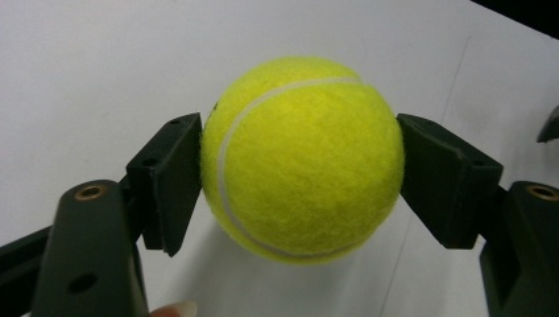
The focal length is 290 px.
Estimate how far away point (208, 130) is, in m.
0.093
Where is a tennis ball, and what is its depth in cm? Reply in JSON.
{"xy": [301, 156], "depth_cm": 7.7}
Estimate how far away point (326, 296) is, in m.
0.135
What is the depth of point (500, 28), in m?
0.275
